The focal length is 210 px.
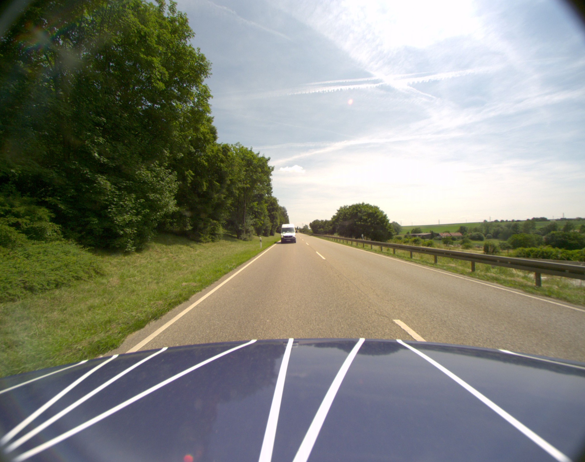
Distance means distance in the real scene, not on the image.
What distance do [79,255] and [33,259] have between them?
1.33 m

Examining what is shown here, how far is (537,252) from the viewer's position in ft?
107

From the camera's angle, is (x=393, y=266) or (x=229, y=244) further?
(x=229, y=244)

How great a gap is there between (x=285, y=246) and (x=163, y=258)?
1210 centimetres

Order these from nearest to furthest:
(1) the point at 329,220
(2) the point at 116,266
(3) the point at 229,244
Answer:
1. (2) the point at 116,266
2. (3) the point at 229,244
3. (1) the point at 329,220

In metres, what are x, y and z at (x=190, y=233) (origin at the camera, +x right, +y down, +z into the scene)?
(-13.10, 0.33, 27.11)

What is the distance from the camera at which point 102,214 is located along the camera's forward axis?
10.0 m

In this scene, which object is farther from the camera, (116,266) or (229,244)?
(229,244)

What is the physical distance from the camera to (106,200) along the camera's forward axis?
1005cm

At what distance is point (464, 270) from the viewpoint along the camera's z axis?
9.48m

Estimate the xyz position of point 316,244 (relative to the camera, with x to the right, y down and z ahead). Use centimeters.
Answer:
(287, 162, 2413)

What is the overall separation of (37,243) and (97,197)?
308cm

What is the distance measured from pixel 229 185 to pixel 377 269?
19.8 m

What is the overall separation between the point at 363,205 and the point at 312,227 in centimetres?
2478

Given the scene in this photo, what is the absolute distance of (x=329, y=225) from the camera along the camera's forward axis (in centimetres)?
6971

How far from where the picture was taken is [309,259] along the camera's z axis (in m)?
11.9

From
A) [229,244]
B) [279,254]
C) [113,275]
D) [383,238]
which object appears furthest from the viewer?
[383,238]

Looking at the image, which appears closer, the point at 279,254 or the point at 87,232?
the point at 87,232

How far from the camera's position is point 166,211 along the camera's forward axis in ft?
48.0

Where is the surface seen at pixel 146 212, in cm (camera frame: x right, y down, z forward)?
(-799, -99, 1154)

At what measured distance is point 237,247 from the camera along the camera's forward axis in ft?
76.2

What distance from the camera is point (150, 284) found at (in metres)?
7.71

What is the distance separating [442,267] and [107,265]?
613 inches
